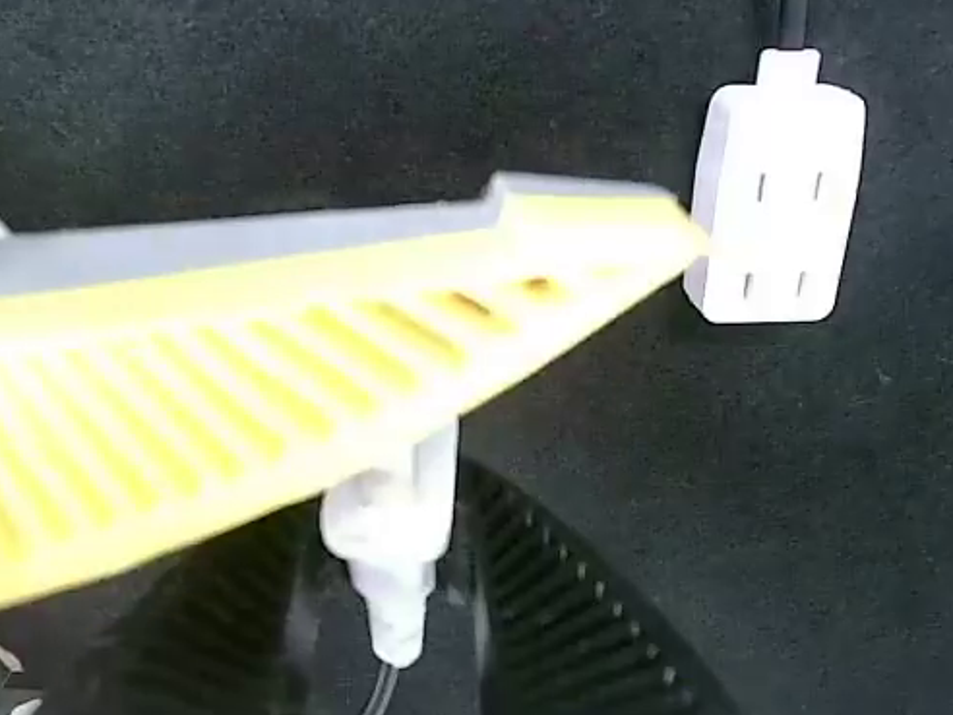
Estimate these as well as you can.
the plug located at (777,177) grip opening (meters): 0.033
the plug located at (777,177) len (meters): 0.058
